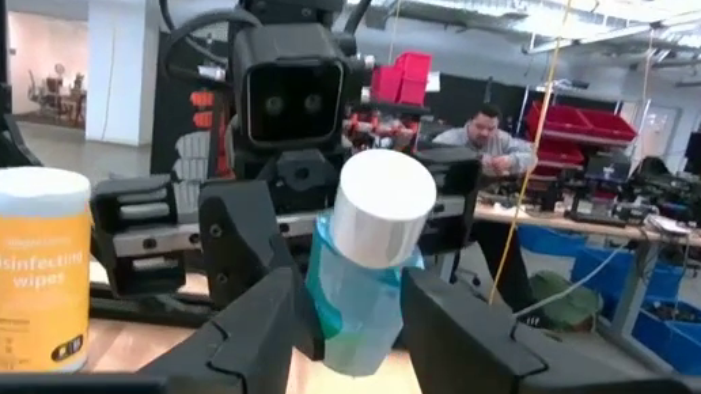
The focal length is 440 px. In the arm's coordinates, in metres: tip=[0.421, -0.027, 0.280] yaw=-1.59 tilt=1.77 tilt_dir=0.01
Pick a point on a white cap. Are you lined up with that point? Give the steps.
White cap: pixel (387, 190)
Going straight down, the gripper lands at: (346, 282)
Offset right in the picture ≈ 0.005 m
Offset up in the picture ≈ -0.004 m
Picture right, in the arm's axes = (cos(yaw), sin(yaw)) = (cos(-1.59), sin(-1.59)) = (-0.019, -1.000)
Picture up, in the arm's axes = (-sin(yaw), cos(yaw)) = (1.000, -0.019)
Move = offset right × picture right + offset up × picture up = 0.005 × (-0.019, -1.000) + (-0.004) × (1.000, -0.019) = (-0.004, -0.005) m
New position = tip + move = (0.421, -0.027) + (-0.004, -0.005) = (0.417, -0.032) m
Distance to move = √((-0.004)² + (-0.005)²) = 0.006 m
Lined up (within 0.02 m)? 0.006 < 0.02, so yes
